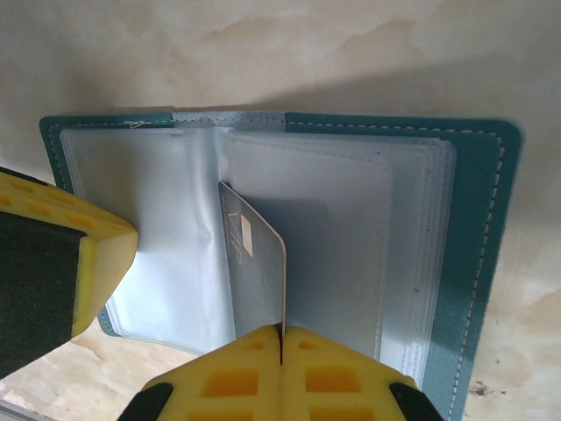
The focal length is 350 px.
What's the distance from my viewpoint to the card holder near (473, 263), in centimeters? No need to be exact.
11 cm.
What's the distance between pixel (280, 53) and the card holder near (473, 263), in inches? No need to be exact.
3 in.
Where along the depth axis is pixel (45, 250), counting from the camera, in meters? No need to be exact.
0.09 m.
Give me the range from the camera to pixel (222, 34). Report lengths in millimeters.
103 mm.
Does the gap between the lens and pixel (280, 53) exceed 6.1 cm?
Yep.
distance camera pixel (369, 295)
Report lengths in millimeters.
118 mm.
